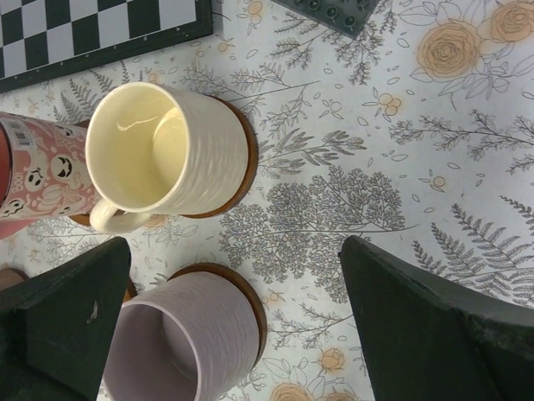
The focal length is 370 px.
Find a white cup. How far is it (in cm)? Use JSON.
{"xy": [166, 137], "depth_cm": 32.7}
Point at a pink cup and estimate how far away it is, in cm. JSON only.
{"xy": [16, 180], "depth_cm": 26.5}
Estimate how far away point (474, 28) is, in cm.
25.5
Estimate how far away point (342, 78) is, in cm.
29.1
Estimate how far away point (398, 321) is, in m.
0.10
